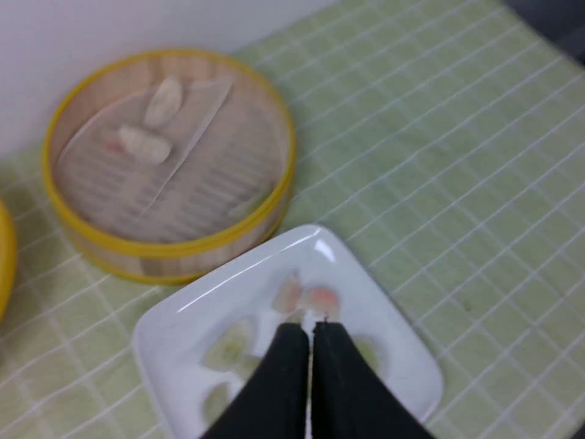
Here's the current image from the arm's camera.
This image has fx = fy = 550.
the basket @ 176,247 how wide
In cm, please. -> roughly 26.5cm
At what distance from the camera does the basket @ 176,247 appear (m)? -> roughly 0.515m
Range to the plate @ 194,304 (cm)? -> roughly 54.9cm
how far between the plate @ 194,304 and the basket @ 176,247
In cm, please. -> roughly 6.9cm
